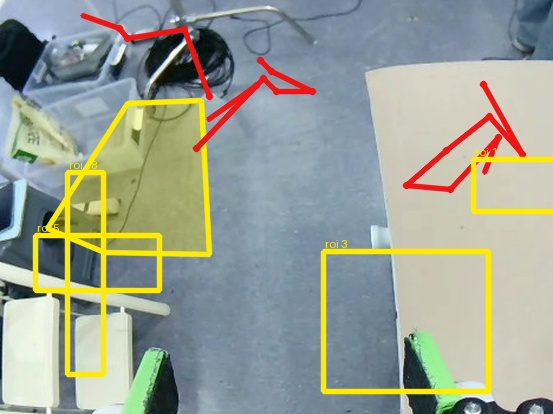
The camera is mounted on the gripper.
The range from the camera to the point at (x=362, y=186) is 1.42 m.
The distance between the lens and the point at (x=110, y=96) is 1.72 m.
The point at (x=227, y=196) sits 1.52 m from the camera.
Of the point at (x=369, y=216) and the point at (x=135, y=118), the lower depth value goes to the point at (x=369, y=216).
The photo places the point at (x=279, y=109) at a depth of 1.63 m.
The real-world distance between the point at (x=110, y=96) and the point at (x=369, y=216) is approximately 1.19 m.
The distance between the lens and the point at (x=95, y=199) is 1.65 m.
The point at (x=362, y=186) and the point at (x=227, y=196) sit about 0.47 m from each other.
